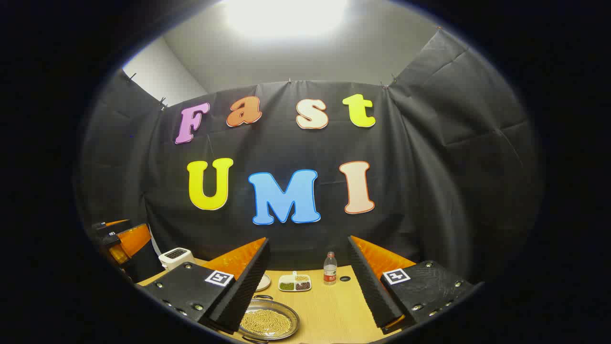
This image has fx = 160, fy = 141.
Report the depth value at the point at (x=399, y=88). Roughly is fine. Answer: About 72 cm.
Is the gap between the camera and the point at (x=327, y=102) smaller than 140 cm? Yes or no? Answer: Yes.
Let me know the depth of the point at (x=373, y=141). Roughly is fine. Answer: About 80 cm.
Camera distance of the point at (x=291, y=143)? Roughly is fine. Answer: About 78 cm.
